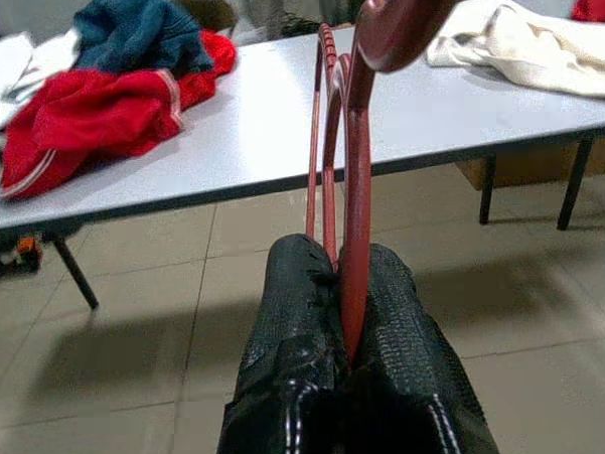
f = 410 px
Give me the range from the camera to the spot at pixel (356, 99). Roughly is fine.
about 7 cm
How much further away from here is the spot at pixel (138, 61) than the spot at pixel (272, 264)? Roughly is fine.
about 49 cm
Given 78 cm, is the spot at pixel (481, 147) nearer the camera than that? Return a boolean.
true
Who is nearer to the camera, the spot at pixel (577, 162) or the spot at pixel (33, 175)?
the spot at pixel (33, 175)
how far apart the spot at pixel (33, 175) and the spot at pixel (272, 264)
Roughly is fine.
about 45 cm
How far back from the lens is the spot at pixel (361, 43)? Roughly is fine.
about 6 cm
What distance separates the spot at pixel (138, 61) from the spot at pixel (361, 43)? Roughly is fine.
about 60 cm
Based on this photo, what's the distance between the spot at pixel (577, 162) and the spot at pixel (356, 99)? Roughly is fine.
about 135 cm
